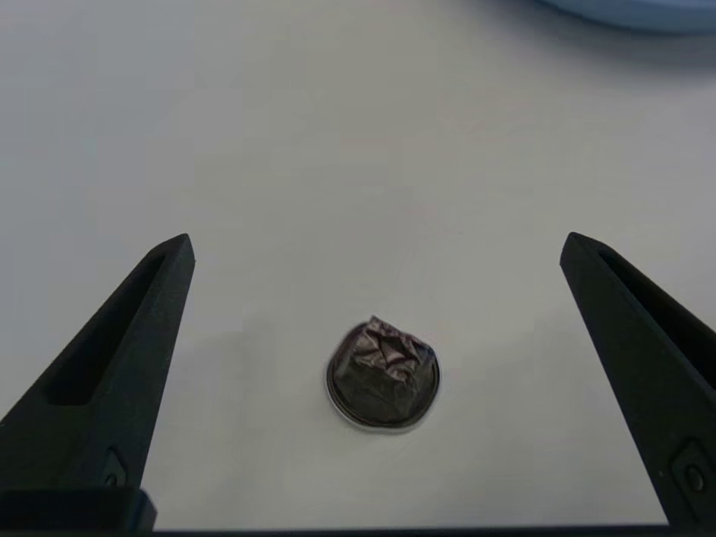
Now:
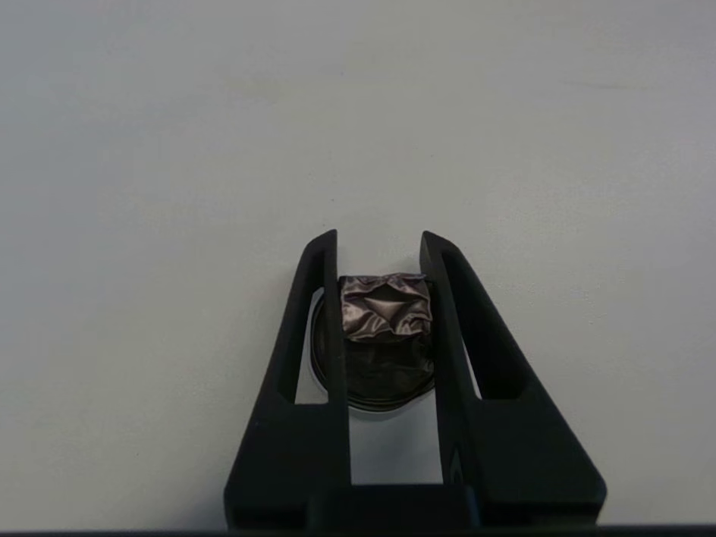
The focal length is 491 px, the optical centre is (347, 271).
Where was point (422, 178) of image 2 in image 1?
[390, 284]
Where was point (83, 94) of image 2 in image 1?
[124, 244]
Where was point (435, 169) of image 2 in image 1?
[400, 276]
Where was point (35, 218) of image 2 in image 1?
hidden
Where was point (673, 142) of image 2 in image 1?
[598, 232]
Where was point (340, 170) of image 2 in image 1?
[323, 284]
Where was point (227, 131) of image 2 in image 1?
[234, 262]
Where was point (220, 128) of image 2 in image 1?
[228, 260]
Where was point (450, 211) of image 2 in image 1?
[414, 309]
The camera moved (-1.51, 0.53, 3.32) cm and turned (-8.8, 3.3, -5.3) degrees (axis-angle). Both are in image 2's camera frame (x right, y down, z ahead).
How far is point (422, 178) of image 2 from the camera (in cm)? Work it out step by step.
In image 1: (390, 284)
Lens distortion: small
Corrected for the turn = (390, 284) rotated by (8.8, -3.3, 5.3) degrees = (364, 211)
Disparity in x = 364 − 422 = -58 px
Pixels from centre = 364 − 347 = 17 px
Depth = (focal length × move right − pixels from centre × move ahead) / disparity = (491 × (-1.51) − 17 × 3.32) / (-58) = (-741.41 − 56.44) / (-58) = -797.85 / (-58) = 13.8 cm
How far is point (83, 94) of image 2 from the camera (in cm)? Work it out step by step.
In image 1: (124, 244)
Lens distortion: small
Corrected for the turn = (124, 244) rotated by (8.8, -3.3, 5.3) degrees = (90, 142)
Disparity in y = 142 − 94 = 48 px
Pixels from centre = 142 − 271 = -129 px
Depth = (focal length × move down − pixels from centre × move ahead) / disparity = (491 × 0.53 − (-129) × 3.32) / 48 = (260.23 − (-428.28)) / 48 = 688.51 / 48 = 14.3 cm
